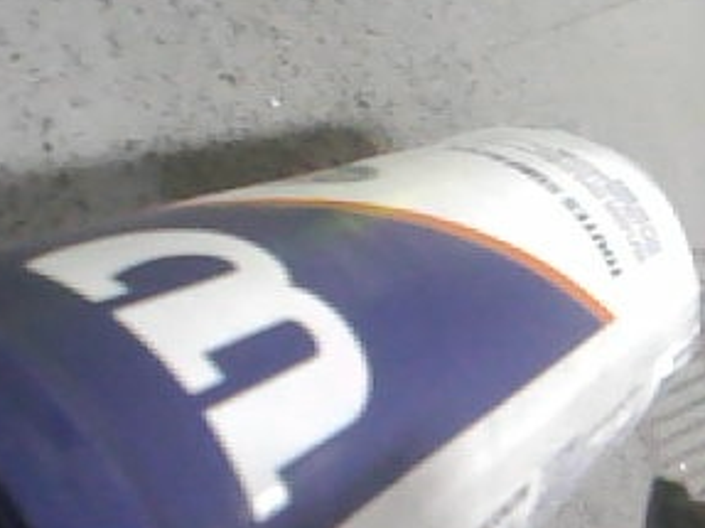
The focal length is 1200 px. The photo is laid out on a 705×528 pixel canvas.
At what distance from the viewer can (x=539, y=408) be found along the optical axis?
16.6cm

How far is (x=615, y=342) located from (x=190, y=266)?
92mm

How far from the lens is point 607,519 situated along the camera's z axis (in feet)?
1.255

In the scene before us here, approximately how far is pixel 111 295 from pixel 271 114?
0.516 feet

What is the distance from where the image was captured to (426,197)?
178 millimetres

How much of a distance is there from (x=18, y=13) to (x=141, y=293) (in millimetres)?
106

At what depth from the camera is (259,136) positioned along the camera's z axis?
0.261 m

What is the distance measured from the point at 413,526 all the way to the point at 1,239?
91mm

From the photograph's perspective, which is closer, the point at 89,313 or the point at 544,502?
the point at 89,313

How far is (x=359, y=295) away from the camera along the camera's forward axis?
0.466 feet

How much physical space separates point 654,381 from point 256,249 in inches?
4.46

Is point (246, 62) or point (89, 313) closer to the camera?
point (89, 313)

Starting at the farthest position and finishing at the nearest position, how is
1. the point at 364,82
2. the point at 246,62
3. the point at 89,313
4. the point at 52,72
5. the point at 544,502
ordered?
1. the point at 364,82
2. the point at 246,62
3. the point at 52,72
4. the point at 544,502
5. the point at 89,313

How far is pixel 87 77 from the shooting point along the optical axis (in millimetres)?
217

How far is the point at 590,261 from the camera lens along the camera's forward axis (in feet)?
0.649

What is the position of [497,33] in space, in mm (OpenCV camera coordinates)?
(47, -75, 395)

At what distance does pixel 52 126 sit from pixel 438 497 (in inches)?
4.12

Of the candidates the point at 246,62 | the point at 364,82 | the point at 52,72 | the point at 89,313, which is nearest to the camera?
the point at 89,313

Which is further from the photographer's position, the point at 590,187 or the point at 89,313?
the point at 590,187

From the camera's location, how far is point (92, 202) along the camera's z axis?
21.1cm

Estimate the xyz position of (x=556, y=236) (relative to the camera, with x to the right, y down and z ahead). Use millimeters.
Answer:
(32, -4, 193)

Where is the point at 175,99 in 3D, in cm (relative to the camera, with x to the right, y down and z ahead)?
(-3.5, -3.3, 23.8)

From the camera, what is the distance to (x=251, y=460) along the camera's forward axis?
11.1cm
